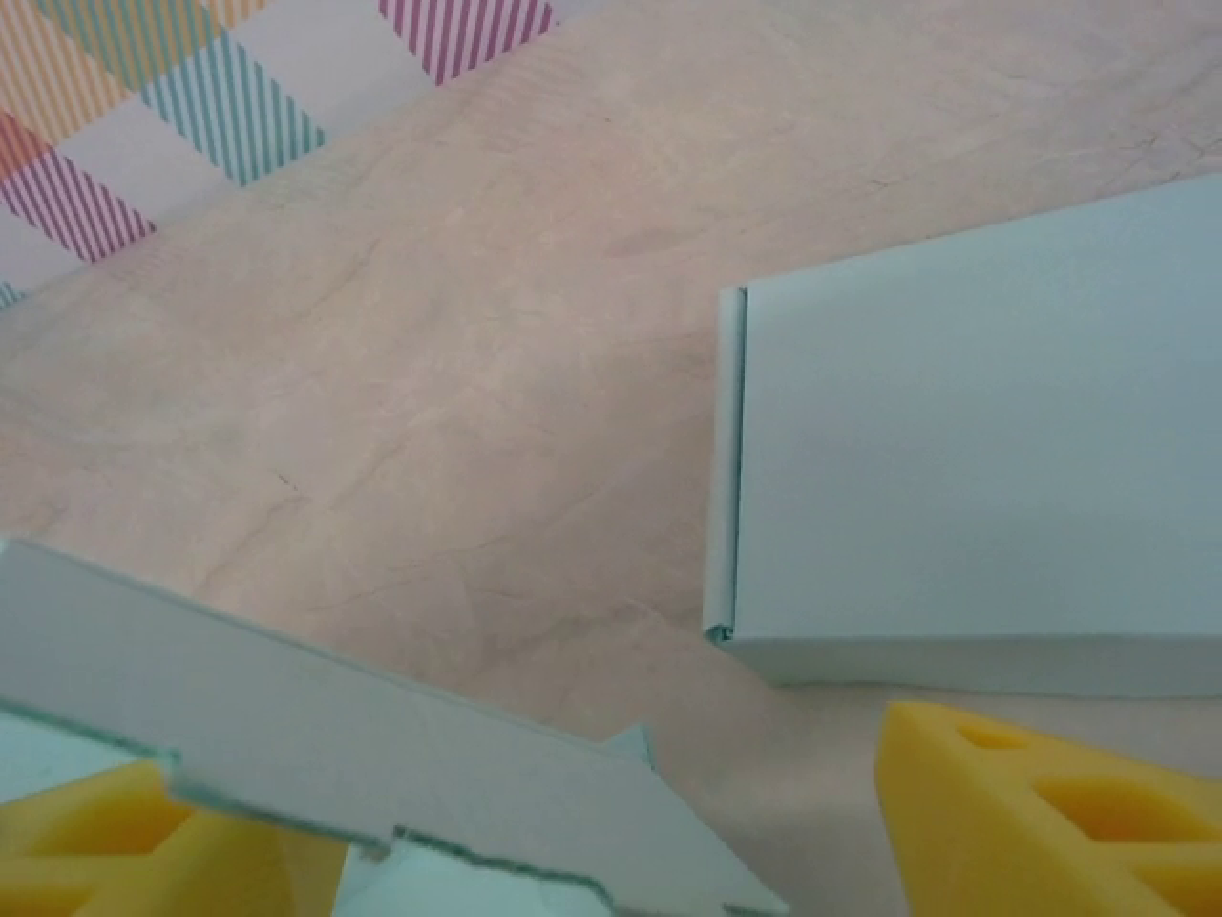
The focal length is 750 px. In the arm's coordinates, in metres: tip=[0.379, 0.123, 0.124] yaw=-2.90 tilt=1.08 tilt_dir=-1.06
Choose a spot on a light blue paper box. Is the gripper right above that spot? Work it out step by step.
Light blue paper box: at (969, 459)
Going straight down, the gripper lands at: (826, 829)
Offset right in the image ≈ 0.052 m
Offset up in the image ≈ 0.063 m
Image right, in the arm's axes = (cos(yaw), sin(yaw)) = (cos(-2.90), sin(-2.90)) = (-0.971, -0.239)
Image up, in the arm's axes = (-sin(yaw), cos(yaw)) = (0.239, -0.971)
Move = offset right · image right + offset up · image up = 0.052 · (-0.971, -0.239) + 0.063 · (0.239, -0.971) = (-0.035, -0.074) m
Target = tip + move = (0.379, 0.123) + (-0.035, -0.074) = (0.344, 0.049) m
Length of the move = √((-0.035)² + (-0.074)²) = 0.082 m
Lined up (within 0.02 m)? 0.082 ≥ 0.02, so no
